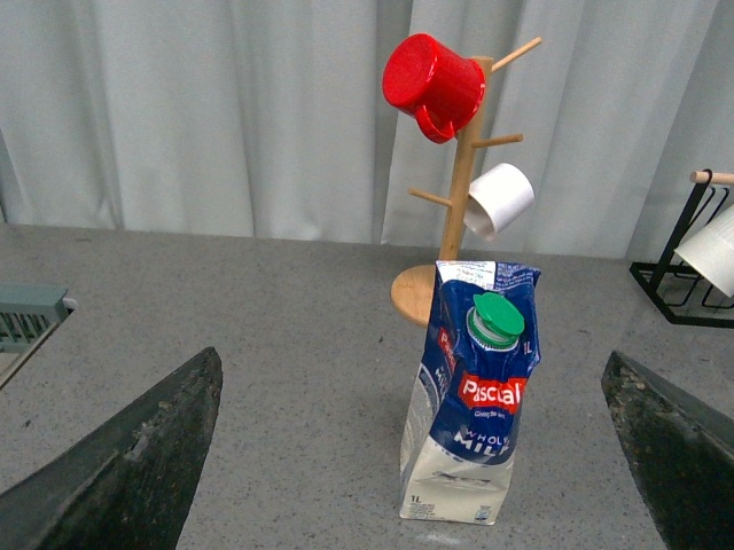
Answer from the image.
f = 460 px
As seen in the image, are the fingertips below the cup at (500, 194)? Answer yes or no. yes
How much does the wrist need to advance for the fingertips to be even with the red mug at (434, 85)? 13.5 in
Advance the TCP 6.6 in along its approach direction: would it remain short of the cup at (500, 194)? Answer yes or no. yes
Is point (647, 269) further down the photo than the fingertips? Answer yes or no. no
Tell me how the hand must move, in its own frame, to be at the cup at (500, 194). 5.5 in right, 4.1 in down, 16.2 in forward
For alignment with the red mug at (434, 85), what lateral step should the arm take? 1.9 in right
